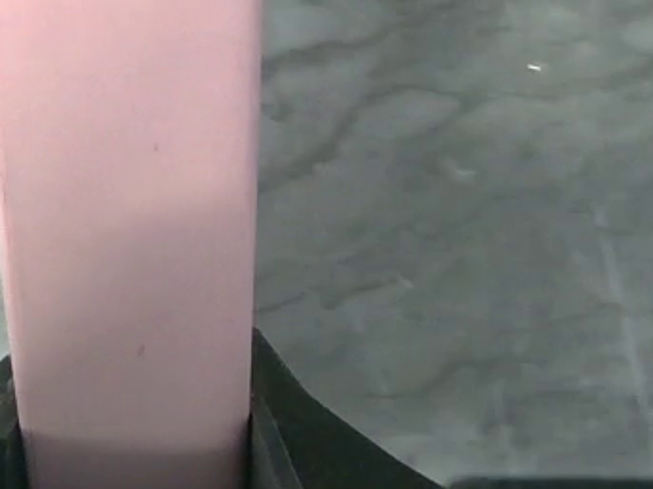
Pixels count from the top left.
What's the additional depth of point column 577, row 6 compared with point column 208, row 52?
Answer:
60 millimetres
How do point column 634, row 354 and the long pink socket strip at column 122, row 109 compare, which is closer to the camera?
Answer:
the long pink socket strip at column 122, row 109
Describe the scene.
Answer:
A long, smooth pink object with straight sides fills the left part of the view, with dark gripper parts around its lower end. Behind it is a grey, marbled surface with darker veins and a few pale marks. A tiny bright speck lies on the surface near the top right.
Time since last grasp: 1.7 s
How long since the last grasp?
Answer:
It has been 1.7 seconds since the last grasp.
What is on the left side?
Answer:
A long, smooth pink bar-like object
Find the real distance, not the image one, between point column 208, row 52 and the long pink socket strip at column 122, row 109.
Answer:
10 millimetres
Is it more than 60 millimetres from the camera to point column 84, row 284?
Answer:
yes
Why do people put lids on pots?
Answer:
A lid keeps heat and steam in, so food cooks faster.
